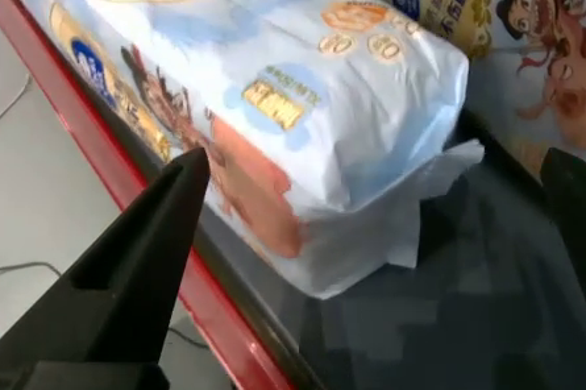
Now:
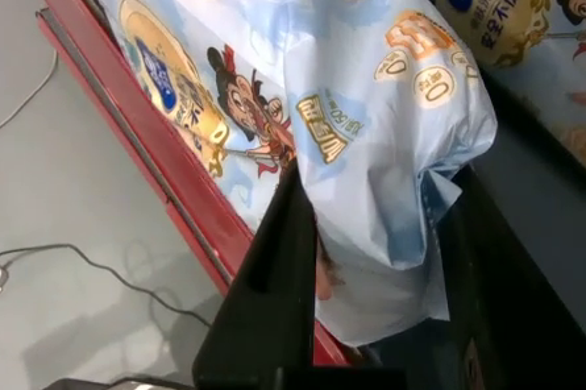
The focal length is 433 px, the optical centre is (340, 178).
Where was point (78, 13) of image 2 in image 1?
[24, 32]
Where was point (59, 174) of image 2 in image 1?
[33, 191]
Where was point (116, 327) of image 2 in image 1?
hidden
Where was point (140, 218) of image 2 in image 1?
hidden
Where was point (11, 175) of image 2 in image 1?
out of view
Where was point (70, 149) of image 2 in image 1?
[44, 165]
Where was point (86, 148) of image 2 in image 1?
[61, 163]
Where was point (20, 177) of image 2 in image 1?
out of view
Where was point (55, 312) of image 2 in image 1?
hidden
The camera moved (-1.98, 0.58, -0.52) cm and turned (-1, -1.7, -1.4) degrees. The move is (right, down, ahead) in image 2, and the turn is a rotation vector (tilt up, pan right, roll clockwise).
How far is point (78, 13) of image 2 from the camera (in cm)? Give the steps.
In image 1: (24, 32)
Lens distortion: small
Corrected for the turn = (24, 32) rotated by (1, 1.7, 1.4) degrees = (45, 19)
Disparity in x = 45 − 78 = -33 px
Pixels from centre = 45 − 340 = -295 px
Depth = (focal length × move right − pixels from centre × move ahead) / disparity = (433 × (-1.98) − (-295) × (-0.52)) / (-33) = (-857.34 − 153.4) / (-33) = -1010.74 / (-33) = 30.6 cm
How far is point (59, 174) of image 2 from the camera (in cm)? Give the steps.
In image 1: (33, 191)
Lens distortion: small
Corrected for the turn = (33, 191) rotated by (1, 1.7, 1.4) degrees = (52, 176)
Disparity in x = 52 − 59 = -7 px, too small to triangulate
Estimated depth ≈ 140.3 cm
